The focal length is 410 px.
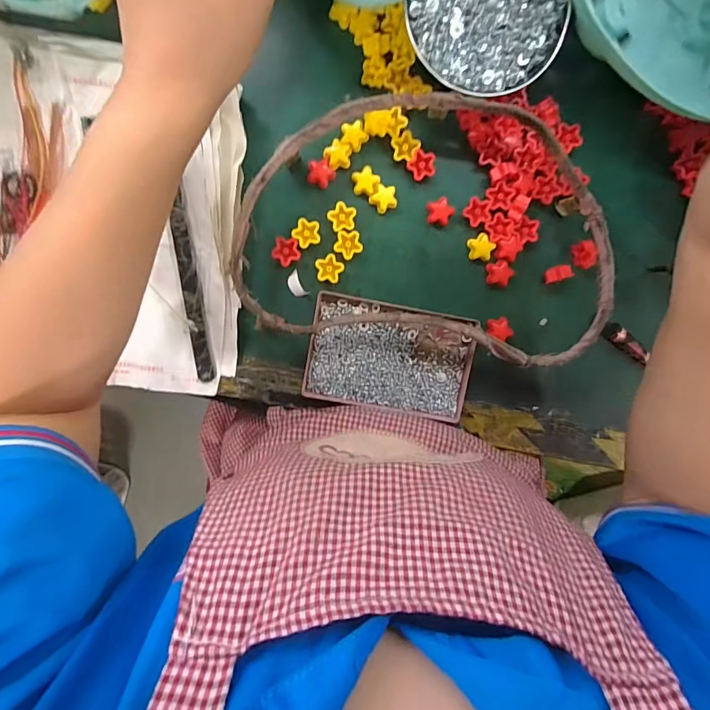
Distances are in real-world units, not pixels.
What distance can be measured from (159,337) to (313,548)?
28.2 cm

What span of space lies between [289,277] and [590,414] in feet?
1.129

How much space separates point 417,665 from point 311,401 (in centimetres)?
26.0

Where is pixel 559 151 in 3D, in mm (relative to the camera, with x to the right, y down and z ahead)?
(169, -169, 327)

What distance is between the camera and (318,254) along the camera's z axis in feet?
1.301

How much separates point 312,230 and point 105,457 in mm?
1083

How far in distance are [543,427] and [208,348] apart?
35.5 centimetres

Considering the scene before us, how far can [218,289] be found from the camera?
1.306 ft

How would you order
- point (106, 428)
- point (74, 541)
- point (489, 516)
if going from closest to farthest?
point (74, 541) → point (489, 516) → point (106, 428)

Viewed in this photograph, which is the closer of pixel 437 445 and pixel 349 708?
pixel 349 708

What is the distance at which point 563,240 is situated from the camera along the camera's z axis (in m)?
0.398

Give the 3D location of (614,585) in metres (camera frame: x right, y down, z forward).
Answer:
(0.142, 0.124, 0.232)

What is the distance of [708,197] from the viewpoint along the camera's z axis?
0.727 feet

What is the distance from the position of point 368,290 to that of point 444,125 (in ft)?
0.563

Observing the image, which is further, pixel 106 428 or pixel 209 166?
pixel 106 428

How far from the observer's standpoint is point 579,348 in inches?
14.42

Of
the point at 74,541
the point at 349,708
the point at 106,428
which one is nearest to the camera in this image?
the point at 349,708

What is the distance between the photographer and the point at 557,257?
0.402 m

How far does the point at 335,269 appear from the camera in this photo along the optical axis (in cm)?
39.6

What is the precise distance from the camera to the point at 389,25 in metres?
0.349

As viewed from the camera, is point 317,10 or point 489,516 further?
point 317,10

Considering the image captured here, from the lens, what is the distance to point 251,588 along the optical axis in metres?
0.203

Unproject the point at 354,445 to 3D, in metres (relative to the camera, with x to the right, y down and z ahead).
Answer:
(0.000, 0.071, 0.339)
